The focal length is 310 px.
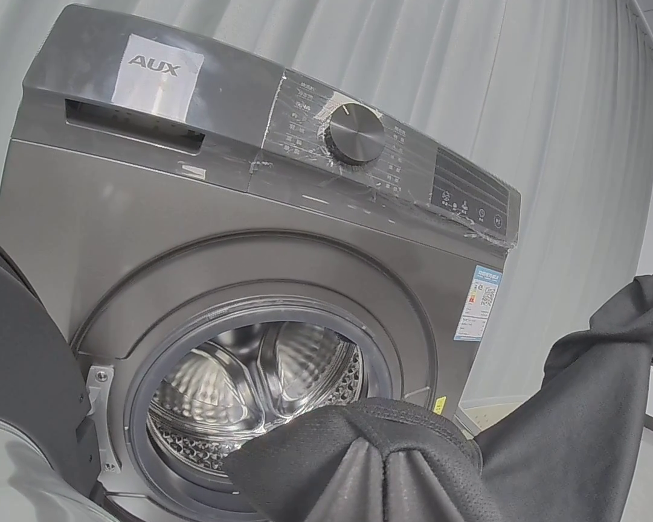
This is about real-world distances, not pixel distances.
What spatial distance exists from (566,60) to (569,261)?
3.001 feet

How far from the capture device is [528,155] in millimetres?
964

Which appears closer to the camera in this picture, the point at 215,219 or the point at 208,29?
the point at 215,219

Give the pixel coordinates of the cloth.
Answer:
(377,431)

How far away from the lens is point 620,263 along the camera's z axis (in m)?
1.42

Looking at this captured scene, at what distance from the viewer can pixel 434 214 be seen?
34.5cm

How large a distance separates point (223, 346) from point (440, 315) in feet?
1.38

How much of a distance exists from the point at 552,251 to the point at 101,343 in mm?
1444

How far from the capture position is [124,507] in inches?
10.92

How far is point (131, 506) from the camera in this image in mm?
281

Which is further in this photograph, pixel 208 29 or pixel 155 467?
pixel 208 29

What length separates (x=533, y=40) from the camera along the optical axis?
0.89 m

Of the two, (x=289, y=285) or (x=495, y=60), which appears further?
(x=495, y=60)

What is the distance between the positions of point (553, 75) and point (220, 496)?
1615 mm

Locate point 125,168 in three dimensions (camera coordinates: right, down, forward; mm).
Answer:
(-165, -75, 234)

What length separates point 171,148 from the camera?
9.60 inches

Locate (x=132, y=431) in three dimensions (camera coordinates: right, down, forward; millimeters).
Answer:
(-205, 170, 274)

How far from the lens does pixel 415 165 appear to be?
0.33 metres
